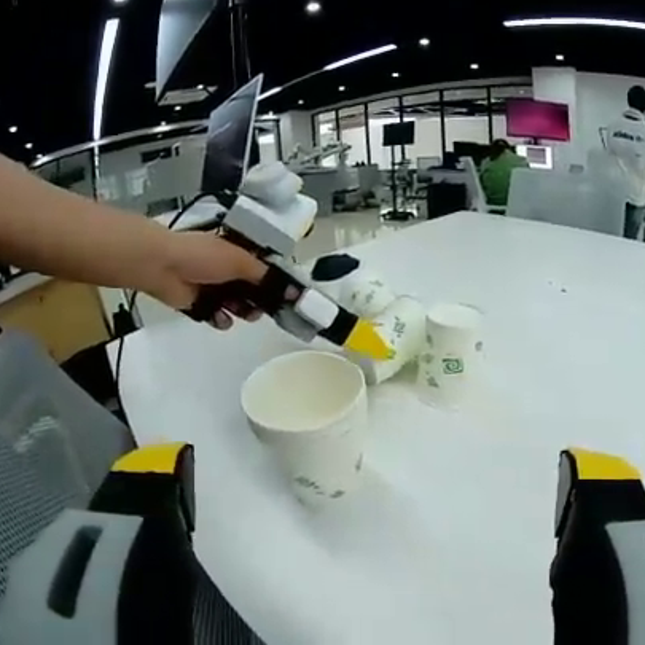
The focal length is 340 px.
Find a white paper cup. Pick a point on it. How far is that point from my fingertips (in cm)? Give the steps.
Where the fingertips would meet: at (401, 428), depth ≈ 12.8 cm
White paper cup: at (398, 325), depth ≈ 32.7 cm
Forward = object depth − fingertip depth = 32.7 − 12.8 = 19.9 cm
Right of the fingertips ≈ 1.4 cm
Down from the fingertips ≈ -2.1 cm
Distance = √(forward² + right² + down²) = √(19.9² + 1.4² + (-2.1)²) = 20.1 cm
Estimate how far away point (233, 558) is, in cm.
15.8
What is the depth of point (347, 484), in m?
0.20
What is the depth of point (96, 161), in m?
3.90
